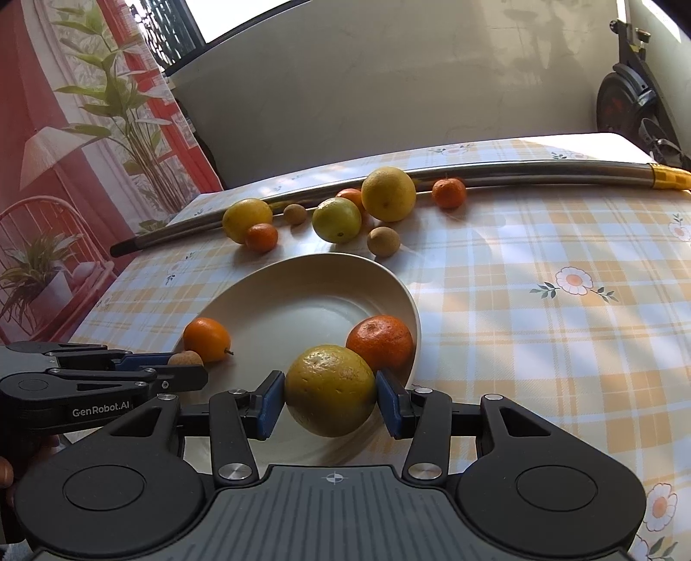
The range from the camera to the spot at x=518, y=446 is 5.9 centimetres.
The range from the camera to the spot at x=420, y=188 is 33.8 centimetres.
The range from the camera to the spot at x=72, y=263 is 69.2 centimetres.
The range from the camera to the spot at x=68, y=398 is 10.6 centimetres.
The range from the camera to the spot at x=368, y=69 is 112.4 centimetres.
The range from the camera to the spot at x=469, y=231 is 27.3 centimetres.
